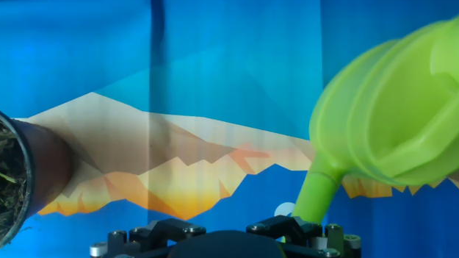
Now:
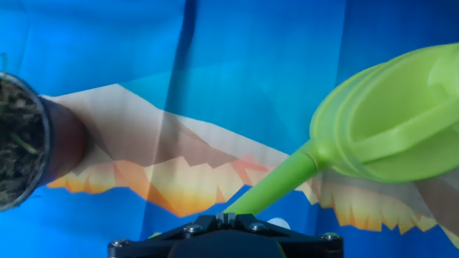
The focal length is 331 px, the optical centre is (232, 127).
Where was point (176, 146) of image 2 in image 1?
[169, 147]
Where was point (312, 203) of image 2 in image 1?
hidden
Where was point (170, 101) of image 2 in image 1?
[154, 101]
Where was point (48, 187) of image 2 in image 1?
[38, 215]
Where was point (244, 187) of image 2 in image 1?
[247, 176]
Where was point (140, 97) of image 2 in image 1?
[120, 102]
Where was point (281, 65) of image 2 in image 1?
[263, 43]
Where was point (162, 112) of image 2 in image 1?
[147, 113]
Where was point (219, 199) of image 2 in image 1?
[224, 194]
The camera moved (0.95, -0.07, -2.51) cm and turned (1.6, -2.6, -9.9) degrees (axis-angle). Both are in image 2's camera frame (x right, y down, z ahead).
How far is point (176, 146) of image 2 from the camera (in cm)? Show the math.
In image 1: (169, 147)
Lens distortion: small
Without the rotation = (169, 147) rotated by (-1.6, 2.6, 9.9) degrees = (181, 146)
Disparity in x = 181 - 176 = 5 px, too small to triangulate
Estimated depth ≈ 45.3 cm
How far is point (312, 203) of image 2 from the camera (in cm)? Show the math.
In image 1: hidden, so can't triangulate
Estimated depth ≈ 44.6 cm
